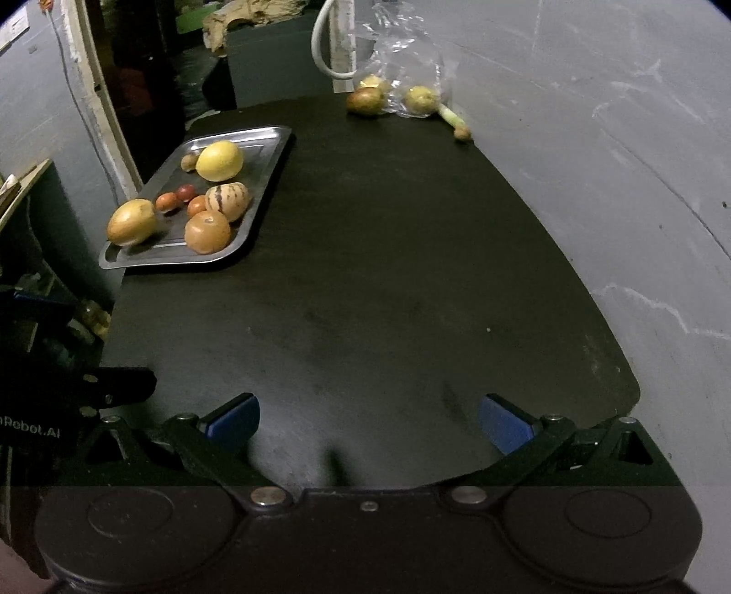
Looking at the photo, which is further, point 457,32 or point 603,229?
point 457,32

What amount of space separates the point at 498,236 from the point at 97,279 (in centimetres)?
146.8

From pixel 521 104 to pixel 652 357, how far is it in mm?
315

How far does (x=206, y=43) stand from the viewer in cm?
116.1

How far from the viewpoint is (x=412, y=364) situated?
25.4 centimetres

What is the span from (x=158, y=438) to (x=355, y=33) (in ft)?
2.280

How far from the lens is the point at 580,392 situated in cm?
23.5

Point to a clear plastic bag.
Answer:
(407, 64)

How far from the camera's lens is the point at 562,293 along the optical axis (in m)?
0.295

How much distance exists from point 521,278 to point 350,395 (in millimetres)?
196

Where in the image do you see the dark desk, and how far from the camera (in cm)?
[366,283], 30.0 cm

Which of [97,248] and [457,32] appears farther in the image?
[97,248]

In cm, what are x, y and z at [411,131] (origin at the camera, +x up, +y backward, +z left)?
(28.8, -48.2, -6.6)

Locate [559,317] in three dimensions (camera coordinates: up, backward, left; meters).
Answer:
(-0.003, -0.278, -0.173)

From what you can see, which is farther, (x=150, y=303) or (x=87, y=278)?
(x=87, y=278)

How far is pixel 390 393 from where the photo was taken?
9.46 inches

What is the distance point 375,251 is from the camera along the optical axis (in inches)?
12.75

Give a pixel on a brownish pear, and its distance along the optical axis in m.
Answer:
[364,101], 0.481 m

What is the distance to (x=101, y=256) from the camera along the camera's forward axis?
31.7 centimetres

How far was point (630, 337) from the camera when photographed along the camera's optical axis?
24.6 cm
